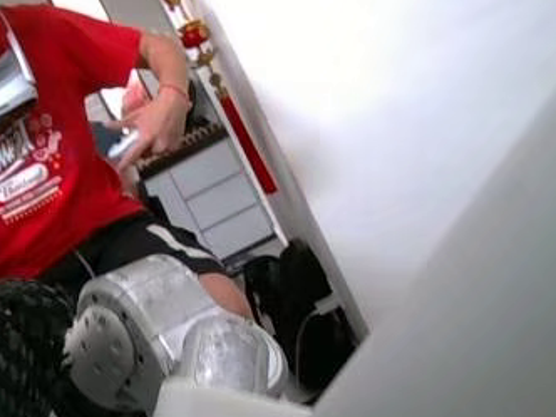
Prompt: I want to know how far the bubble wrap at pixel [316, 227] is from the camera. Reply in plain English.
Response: No bubble wrap in view, so I can't say.

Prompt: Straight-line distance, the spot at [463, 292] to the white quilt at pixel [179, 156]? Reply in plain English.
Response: I don't see the white quilt anywhere in the frame.

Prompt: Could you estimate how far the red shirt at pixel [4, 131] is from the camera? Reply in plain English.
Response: From the lens, the red shirt at pixel [4, 131] is about 45.7 inches away.

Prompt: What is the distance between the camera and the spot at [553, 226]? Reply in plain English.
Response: Judging by eye, the spot at [553, 226] is 3.0 inches from the camera.

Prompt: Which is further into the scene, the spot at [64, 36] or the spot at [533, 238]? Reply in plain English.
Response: Comparing the spot at [533, 238] and the spot at [64, 36], the more distant object is the spot at [64, 36].

